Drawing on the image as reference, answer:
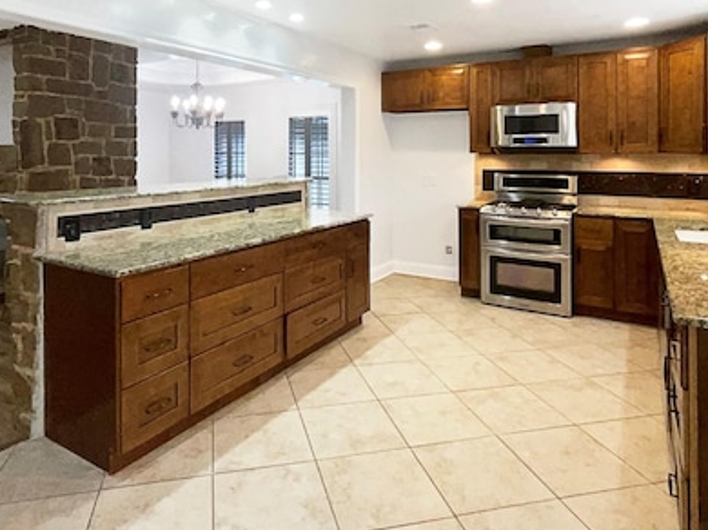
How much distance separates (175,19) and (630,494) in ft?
11.4

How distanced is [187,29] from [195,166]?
5742 mm

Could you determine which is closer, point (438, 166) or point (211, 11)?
point (211, 11)

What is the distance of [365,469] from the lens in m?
2.44

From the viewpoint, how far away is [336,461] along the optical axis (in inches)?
98.1

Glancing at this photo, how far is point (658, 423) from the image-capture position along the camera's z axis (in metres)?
2.89

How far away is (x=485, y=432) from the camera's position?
2776 millimetres

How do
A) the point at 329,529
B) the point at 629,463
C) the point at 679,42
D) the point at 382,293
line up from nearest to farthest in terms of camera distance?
the point at 329,529 < the point at 629,463 < the point at 679,42 < the point at 382,293

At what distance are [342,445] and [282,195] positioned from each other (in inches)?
83.1

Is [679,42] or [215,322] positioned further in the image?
[679,42]

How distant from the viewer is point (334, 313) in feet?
12.8

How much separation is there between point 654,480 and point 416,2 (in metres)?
3.10

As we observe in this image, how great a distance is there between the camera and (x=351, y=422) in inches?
113

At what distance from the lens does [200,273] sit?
260 cm

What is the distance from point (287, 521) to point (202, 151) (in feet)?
24.7

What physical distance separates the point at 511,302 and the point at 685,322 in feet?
11.3

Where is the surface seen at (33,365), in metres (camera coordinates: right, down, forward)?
(-1.57, 0.49, 2.54)

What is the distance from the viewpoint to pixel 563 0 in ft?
11.9

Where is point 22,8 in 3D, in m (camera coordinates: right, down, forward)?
(-1.57, -1.22, 2.35)

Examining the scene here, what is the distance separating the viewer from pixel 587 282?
4730 mm

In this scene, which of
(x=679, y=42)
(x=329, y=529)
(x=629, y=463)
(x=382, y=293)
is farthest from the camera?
(x=382, y=293)

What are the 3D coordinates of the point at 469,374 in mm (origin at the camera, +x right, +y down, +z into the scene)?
(723, 690, 3497)

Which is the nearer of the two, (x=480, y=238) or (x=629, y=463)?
(x=629, y=463)
